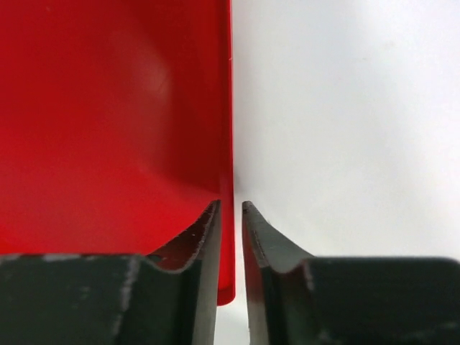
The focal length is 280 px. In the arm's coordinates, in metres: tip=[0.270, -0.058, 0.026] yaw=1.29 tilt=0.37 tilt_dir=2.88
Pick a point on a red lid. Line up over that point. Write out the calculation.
Red lid: at (116, 121)
Spot straight below the gripper: (231, 193)
Offset right in the picture ≈ -0.056 m
Offset up in the picture ≈ 0.043 m
Picture right, in the arm's axes = (cos(yaw), sin(yaw)) = (cos(1.29), sin(1.29)) = (0.277, 0.961)
Picture up, in the arm's axes = (-sin(yaw), cos(yaw)) = (-0.961, 0.277)
Move = offset right × picture right + offset up × picture up = -0.056 × (0.277, 0.961) + 0.043 × (-0.961, 0.277) = (-0.057, -0.042) m
Target = tip + move = (0.270, -0.058) + (-0.057, -0.042) = (0.213, -0.100) m
Length of the move = √((-0.057)² + (-0.042)²) = 0.071 m
Lined up before moving (within 0.02 m)? 0.071 ≥ 0.02, so no
